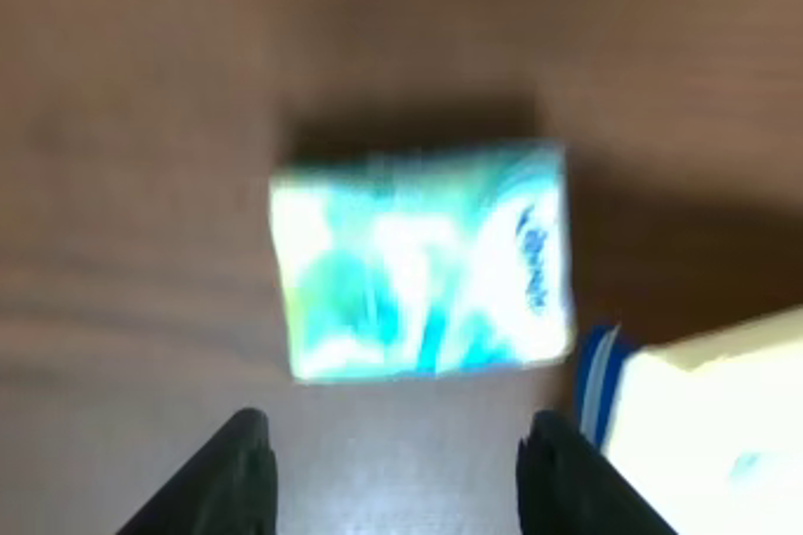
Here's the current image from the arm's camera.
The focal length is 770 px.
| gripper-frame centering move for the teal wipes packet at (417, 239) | 0.7 centimetres to the right, 2.1 centimetres down |
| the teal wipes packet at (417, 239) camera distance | 18.6 centimetres |
